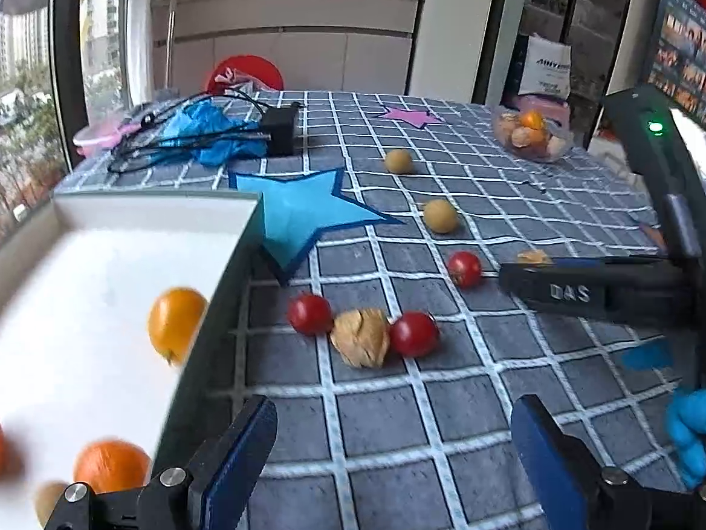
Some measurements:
check: width of the red cherry tomato at pixel [413, 337] < 1 cm? Answer yes or no.
No.

The blue cloth at pixel [195, 118] is how far from the red cherry tomato at pixel [413, 337]?
39 cm.

Say the depth of the blue cloth at pixel [195, 118].
36 cm.

What distance separates the red cherry tomato at pixel [413, 337] from the camera?
18 cm.

